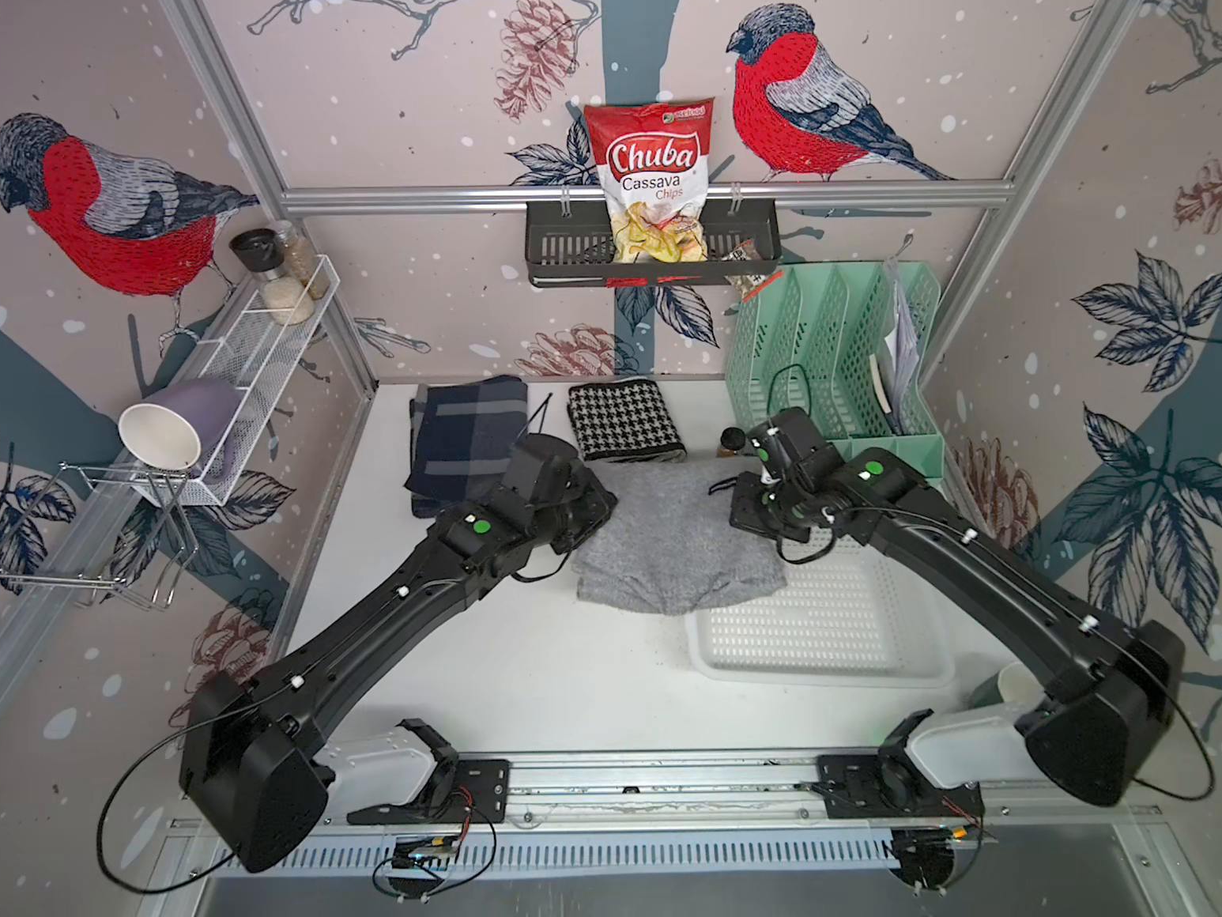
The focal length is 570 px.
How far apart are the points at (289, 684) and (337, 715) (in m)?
0.043
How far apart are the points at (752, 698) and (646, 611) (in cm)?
21.9
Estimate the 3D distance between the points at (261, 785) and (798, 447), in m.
0.514
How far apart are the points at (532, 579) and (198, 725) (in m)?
0.302
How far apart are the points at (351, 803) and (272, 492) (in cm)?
58.8
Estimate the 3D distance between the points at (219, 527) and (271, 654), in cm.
23.5
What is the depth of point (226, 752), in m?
0.435
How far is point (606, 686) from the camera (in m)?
0.838
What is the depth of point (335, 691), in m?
0.430
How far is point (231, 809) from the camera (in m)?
0.413
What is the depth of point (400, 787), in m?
0.606
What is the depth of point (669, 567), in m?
0.778
